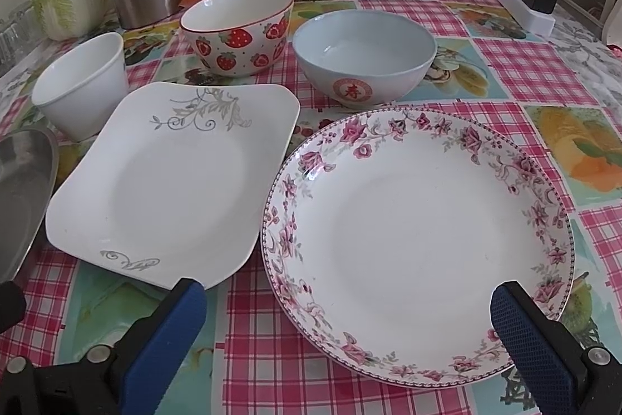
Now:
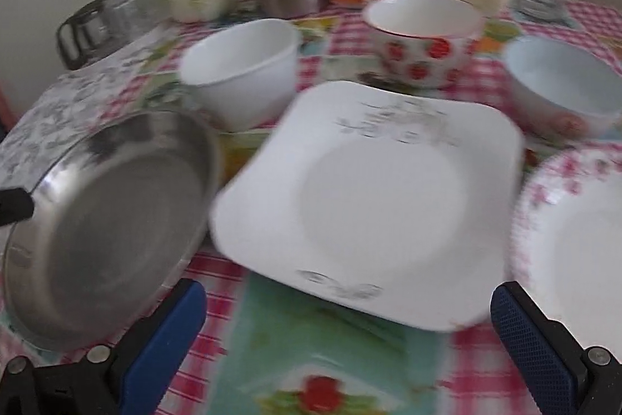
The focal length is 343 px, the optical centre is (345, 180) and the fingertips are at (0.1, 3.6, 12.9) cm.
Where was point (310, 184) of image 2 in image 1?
[123, 179]
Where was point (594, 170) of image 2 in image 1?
[386, 130]
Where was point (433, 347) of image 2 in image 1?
[214, 314]
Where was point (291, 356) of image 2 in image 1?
[105, 325]
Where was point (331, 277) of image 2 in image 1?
[125, 254]
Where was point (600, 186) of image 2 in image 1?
[398, 146]
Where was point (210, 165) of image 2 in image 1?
[51, 174]
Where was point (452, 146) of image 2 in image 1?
[242, 128]
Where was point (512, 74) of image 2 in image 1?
[296, 51]
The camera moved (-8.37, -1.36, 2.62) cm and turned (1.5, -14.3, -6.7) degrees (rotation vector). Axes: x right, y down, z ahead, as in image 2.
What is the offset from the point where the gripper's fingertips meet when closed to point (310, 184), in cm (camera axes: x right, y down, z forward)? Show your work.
In image 1: (123, 179)
Lens distortion: too large to triangulate
Depth by eye ≈ 23.0 cm
Right of the camera = (x - centre x) · depth / focal length = (310 - 345) · 23.0 / 343 = -2.3 cm
Down from the camera = (y - centre y) · depth / focal length = (184 - 180) · 23.0 / 343 = 0.3 cm
Offset = (right, down, depth) - fingertips = (-2.3, 0.3, 23.0) - (0.1, 3.6, 12.9) = (-2.4, -3.3, 10.1) cm
Between the fingers? no
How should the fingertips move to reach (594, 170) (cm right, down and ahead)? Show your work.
In image 1: (386, 130)
Lens distortion: too large to triangulate
Depth by eye ≈ 19.4 cm
Right of the camera ≈ 17.5 cm
Down from the camera ≈ -0.8 cm
Offset = (right, down, depth) - fingertips = (17.5, -0.8, 19.4) - (0.1, 3.6, 12.9) = (17.4, -4.4, 6.5) cm
Between the fingers? no
